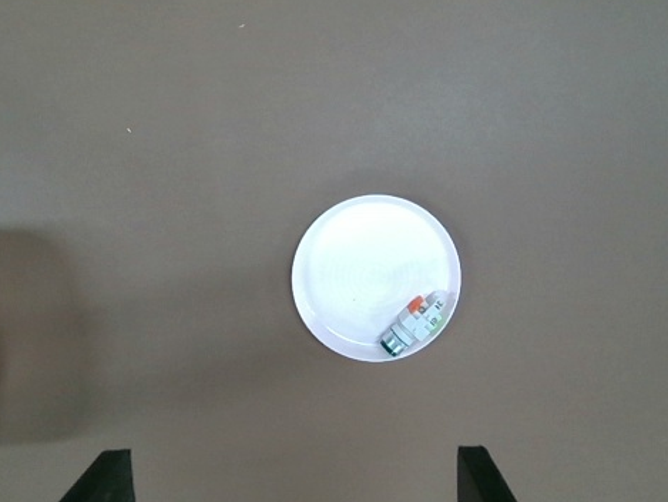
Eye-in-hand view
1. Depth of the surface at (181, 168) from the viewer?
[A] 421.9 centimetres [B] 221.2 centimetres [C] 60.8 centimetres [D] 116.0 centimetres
C
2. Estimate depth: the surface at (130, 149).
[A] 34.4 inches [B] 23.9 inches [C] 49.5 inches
B
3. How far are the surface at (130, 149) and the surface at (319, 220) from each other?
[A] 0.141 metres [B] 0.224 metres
B
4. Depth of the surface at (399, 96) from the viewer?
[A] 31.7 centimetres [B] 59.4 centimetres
B
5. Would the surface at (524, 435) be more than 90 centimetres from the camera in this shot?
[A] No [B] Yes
A
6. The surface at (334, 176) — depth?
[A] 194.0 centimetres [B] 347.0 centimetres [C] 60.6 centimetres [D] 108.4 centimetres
C
